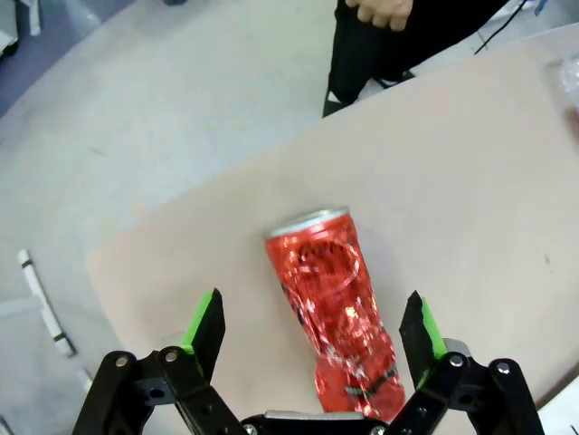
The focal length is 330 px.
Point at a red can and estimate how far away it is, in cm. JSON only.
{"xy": [314, 253], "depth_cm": 16.0}
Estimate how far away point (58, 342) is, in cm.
107.0
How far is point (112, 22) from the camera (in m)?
1.080
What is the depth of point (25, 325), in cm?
109.0
